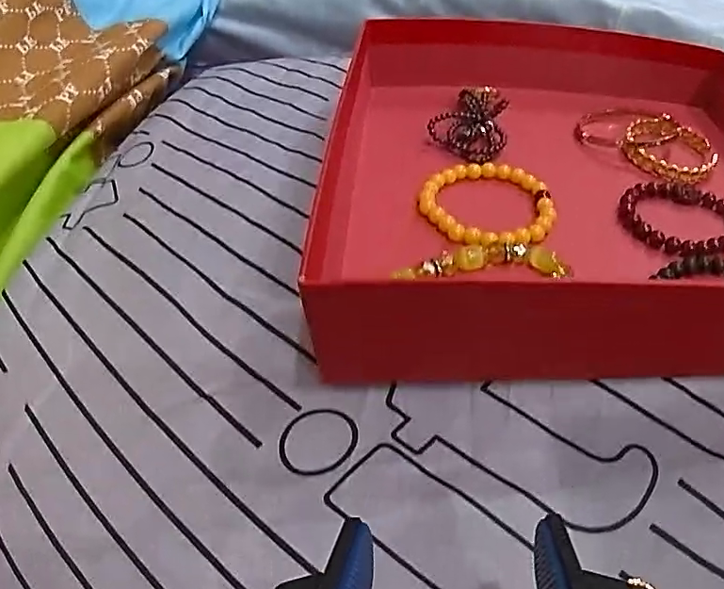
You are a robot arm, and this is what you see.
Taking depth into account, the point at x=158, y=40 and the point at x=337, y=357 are 13.9 inches apart.
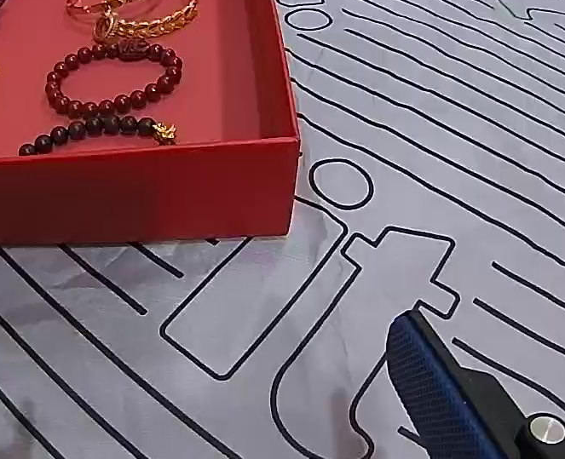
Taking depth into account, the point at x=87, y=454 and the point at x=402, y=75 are 8.6 inches apart.
